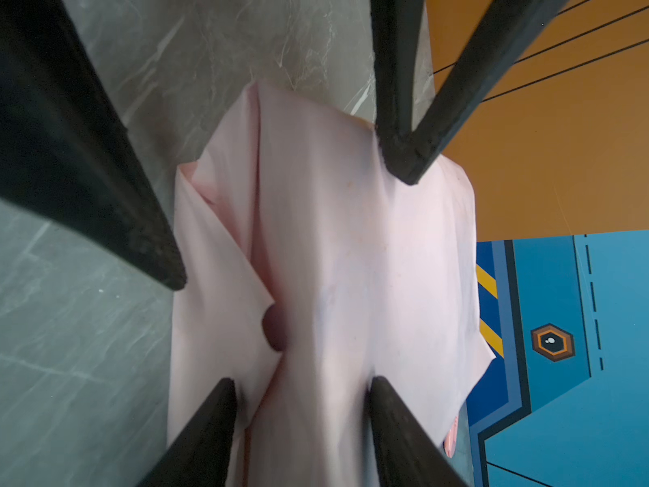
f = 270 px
Prompt: Say the depth of the spot at (172, 91).
Response: approx. 12.4cm

Prompt: Say the depth of the spot at (53, 422).
Response: approx. 8.6cm

Prompt: Say the depth of the spot at (449, 237).
Response: approx. 16.4cm

Prompt: Say the depth of the spot at (259, 415).
Response: approx. 8.6cm

